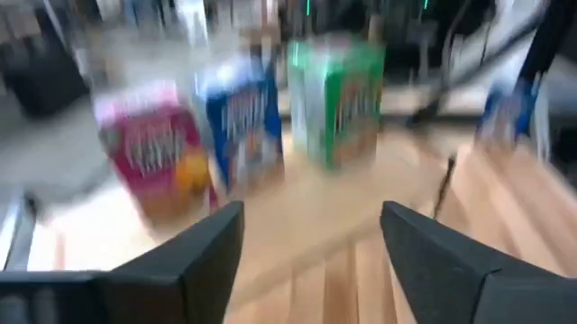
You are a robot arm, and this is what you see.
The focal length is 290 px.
How far does the arm still need to advance before the fingertips are even with the blue box located at (235,88) in metres? Number only.

0.169

Am I, at my fingertips, closer than 0.1 m to the pink Raisin Bran carton located at (147,126)? Return a boolean.

False

which direction should the robot hand go, and how much, to face the blue box located at (235,88) straight on
(in metres)

0.059 to the left / 0.030 up

